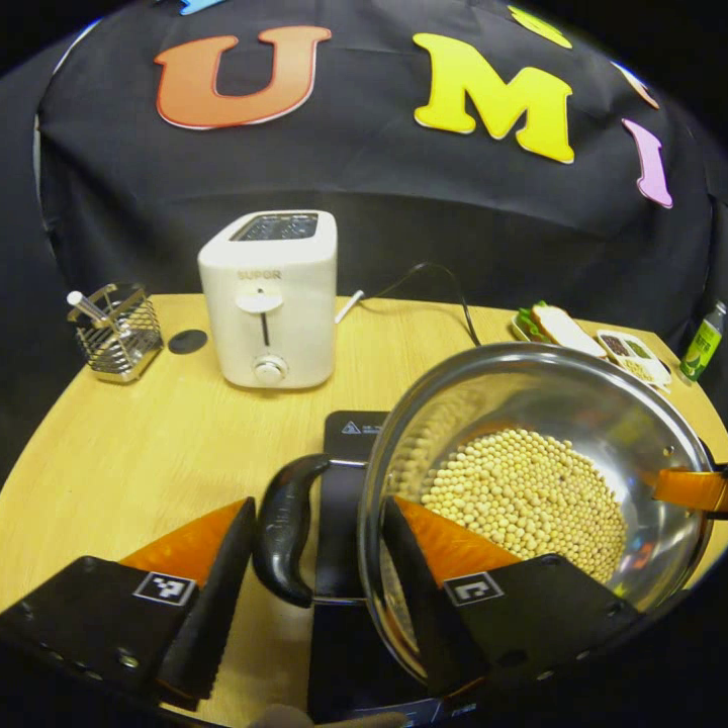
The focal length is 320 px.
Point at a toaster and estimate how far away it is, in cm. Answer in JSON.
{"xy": [265, 261], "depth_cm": 23.8}
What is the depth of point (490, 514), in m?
0.18
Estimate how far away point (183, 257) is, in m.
0.53
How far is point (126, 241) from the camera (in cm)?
48.9
